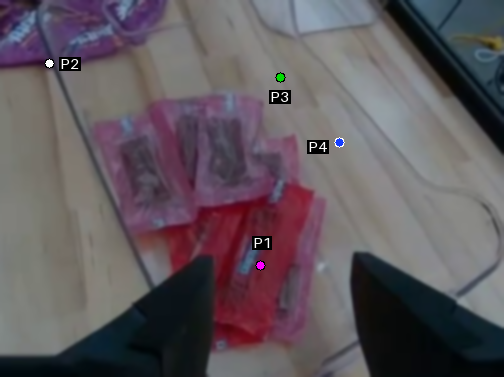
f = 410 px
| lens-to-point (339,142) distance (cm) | 36.4 |
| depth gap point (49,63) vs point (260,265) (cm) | 8.9 |
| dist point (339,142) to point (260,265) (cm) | 15.5 |
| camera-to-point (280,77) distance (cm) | 39.6 |
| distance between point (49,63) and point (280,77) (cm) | 20.9 |
